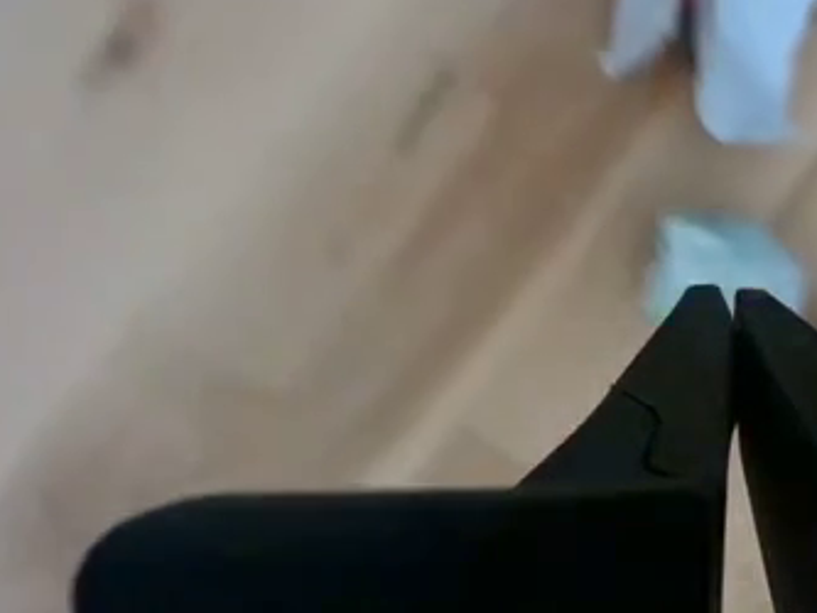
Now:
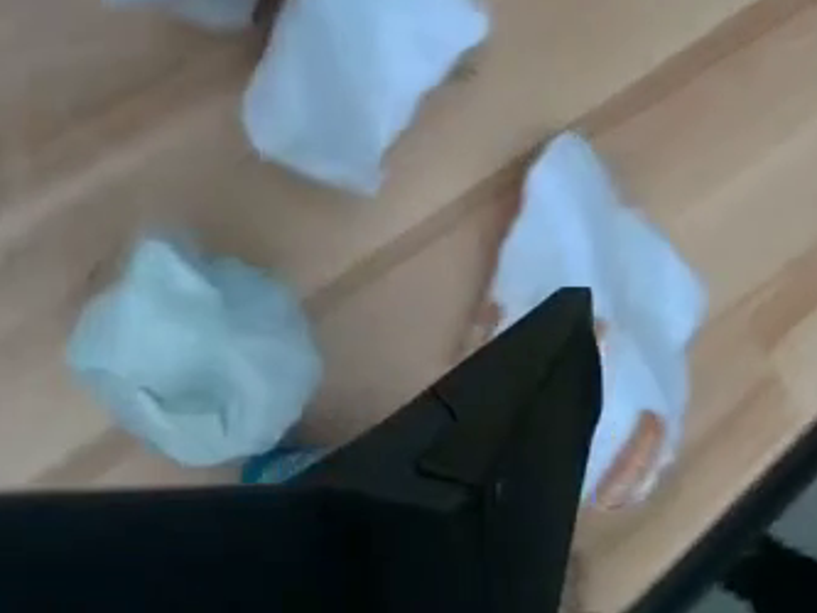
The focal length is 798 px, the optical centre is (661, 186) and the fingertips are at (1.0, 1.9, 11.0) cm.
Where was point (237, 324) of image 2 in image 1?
[744, 257]
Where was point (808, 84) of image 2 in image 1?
out of view
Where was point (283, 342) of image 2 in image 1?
[774, 260]
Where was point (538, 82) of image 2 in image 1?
out of view
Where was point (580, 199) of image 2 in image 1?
out of view
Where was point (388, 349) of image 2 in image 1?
out of view
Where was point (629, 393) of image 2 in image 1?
out of view
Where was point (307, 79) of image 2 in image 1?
[731, 78]
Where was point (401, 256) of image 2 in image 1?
out of view
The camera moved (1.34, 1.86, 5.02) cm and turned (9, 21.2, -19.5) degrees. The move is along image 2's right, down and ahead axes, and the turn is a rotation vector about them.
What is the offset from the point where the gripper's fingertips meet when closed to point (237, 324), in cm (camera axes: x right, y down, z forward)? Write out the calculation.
In image 1: (744, 257)
Lens distortion: small
Without the rotation = (744, 257) rotated by (-9, -21.2, 19.5) degrees = (393, 363)
Disparity in x = 393 − 237 = 156 px
Pixels from centre = 393 − 661 = -268 px
Depth = (focal length × move right − pixels from centre × move ahead) ÷ disparity = (798 × 1.34 − (-268) × 5.02) ÷ 156 = (1069.32 − (-1345.36)) ÷ 156 = 2414.68 ÷ 156 = 15.5 cm
Right of the camera = (x − centre x) × depth ÷ focal length = (237 − 661) × 15.5 ÷ 798 = -8.2 cm
Down from the camera = (y − centre y) × depth ÷ focal length = (324 − 186) × 15.5 ÷ 798 = 2.7 cm
From the fingertips = (right, down, depth) − fingertips = (-8.2, 2.7, 15.5) − (1.0, 1.9, 11.0) = (-9.2, 0.8, 4.5) cm
Is that point where the fingertips would close? no
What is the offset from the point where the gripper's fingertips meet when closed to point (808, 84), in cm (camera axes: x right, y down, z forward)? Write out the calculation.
In image 1: out of view, so can't triangulate
Depth by eye ≈ 25.8 cm
Right of the camera = (x − centre x) × depth ÷ focal length = (808 − 661) × 25.8 ÷ 798 = 4.8 cm
Down from the camera = (y − centre y) × depth ÷ focal length = (84 − 186) × 25.8 ÷ 798 = -3.3 cm
From the fingertips = (right, down, depth) − fingertips = (4.8, -3.3, 25.8) − (1.0, 1.9, 11.0) = (3.8, -5.2, 14.8) cm
Is that point where the fingertips would close? no
